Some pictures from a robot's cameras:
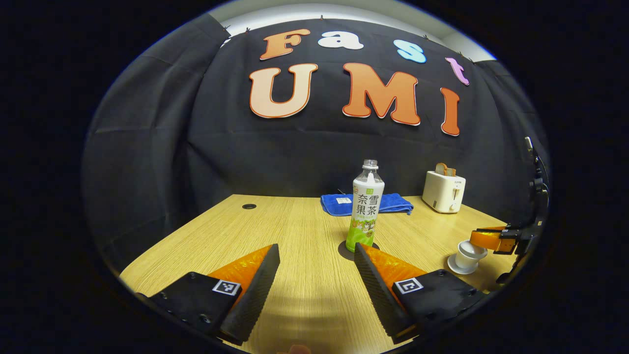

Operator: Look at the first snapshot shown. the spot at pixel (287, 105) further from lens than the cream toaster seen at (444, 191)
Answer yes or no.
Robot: yes
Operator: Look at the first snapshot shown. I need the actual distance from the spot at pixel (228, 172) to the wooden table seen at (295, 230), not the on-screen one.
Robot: ~0.485 m
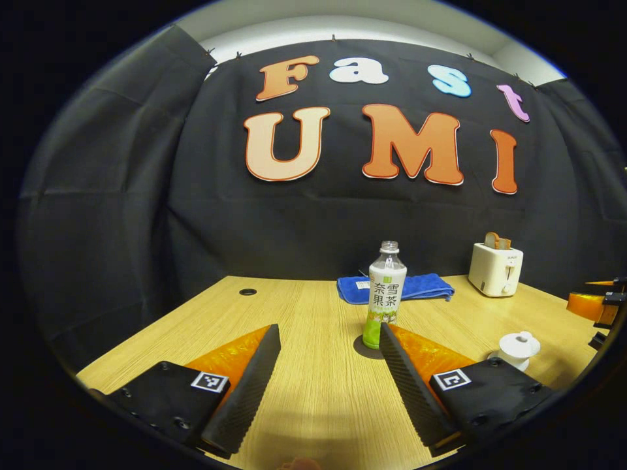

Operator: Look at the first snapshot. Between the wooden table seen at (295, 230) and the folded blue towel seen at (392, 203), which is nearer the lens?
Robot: the wooden table
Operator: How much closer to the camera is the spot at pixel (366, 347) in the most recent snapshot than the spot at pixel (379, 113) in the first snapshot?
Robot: 0.222 m
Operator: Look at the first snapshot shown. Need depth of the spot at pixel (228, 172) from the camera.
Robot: ~0.666 m
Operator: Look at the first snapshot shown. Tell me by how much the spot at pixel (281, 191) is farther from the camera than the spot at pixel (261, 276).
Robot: ~0.604 m
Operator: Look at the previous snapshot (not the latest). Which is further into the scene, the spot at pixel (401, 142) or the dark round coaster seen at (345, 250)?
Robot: the spot at pixel (401, 142)
